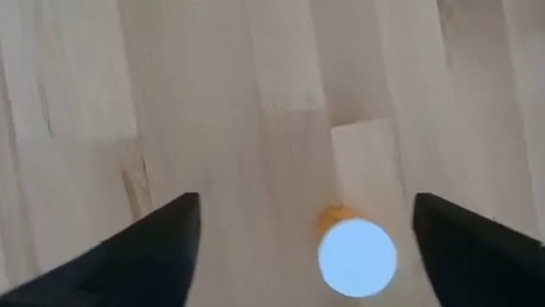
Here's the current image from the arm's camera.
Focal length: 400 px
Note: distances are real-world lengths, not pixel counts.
the spot at pixel (x=470, y=72) / the spot at pixel (x=124, y=151) distance: 261 millimetres
the spot at pixel (x=351, y=220) / the spot at pixel (x=323, y=32) distance: 140 millimetres
the spot at pixel (x=489, y=198) / the spot at pixel (x=400, y=74) distance: 111 millimetres
estimated depth of the spot at pixel (x=248, y=251): 298 millimetres
distance camera to the spot at pixel (x=124, y=151): 298 millimetres
